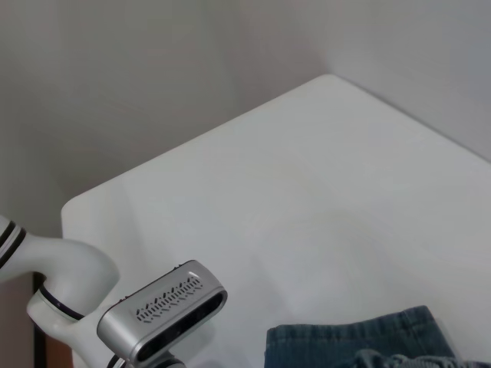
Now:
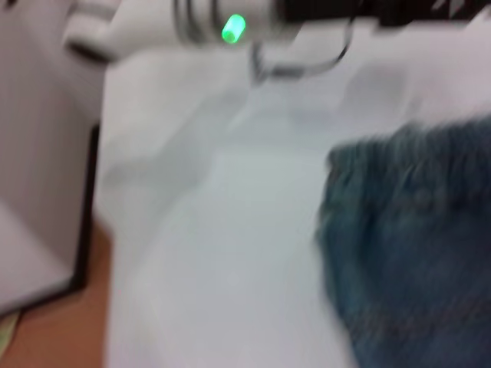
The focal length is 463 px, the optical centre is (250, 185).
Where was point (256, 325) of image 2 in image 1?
out of view
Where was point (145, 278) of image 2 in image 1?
out of view
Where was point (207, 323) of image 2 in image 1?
out of view
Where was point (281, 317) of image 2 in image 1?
out of view
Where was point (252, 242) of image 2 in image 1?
out of view
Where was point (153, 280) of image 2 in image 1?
out of view
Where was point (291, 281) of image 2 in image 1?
out of view
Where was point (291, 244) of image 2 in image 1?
out of view
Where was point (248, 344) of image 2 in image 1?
out of view
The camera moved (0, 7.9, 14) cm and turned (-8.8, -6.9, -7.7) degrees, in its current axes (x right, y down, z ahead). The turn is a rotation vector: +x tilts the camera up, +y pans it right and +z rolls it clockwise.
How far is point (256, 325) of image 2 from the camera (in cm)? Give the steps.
Same point in image 1: out of view, so can't triangulate
Depth by eye ≈ 32.8 cm
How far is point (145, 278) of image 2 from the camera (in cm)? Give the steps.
Same point in image 1: out of view, so can't triangulate
Depth by eye ≈ 38.7 cm
